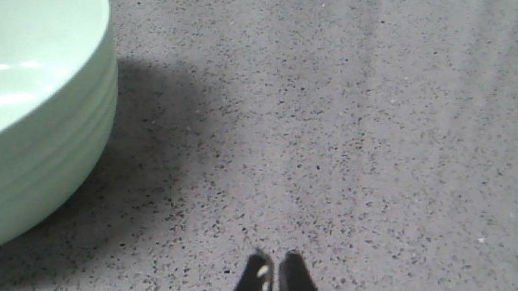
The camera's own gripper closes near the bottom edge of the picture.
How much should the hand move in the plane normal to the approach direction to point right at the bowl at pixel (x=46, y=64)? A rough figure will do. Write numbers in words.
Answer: left fifteen centimetres and up two centimetres
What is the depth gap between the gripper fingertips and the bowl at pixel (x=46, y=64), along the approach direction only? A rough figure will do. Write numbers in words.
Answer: twenty-one centimetres
